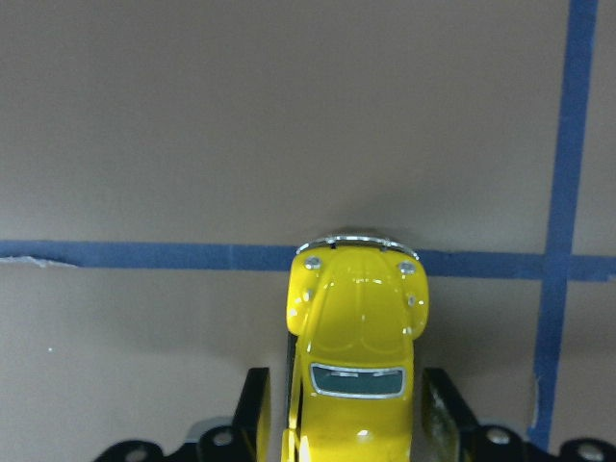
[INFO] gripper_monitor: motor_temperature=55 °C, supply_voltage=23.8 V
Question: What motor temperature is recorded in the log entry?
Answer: The recorded motor temperature is 55 °C.

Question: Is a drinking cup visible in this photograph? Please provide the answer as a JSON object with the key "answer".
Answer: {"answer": "no"}

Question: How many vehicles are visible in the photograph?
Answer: One vehicle

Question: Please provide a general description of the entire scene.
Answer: A yellow toy car with a rounded body rests on a plain greyish surface, with its front end over a horizontal strip of blue tape. A second strip of blue tape crosses the first on the right side. Dark gripper fingers are visible on either side of the car at the bottom of the image.

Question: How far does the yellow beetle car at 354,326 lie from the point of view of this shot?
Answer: 13.8cm

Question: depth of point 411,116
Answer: 16.1cm

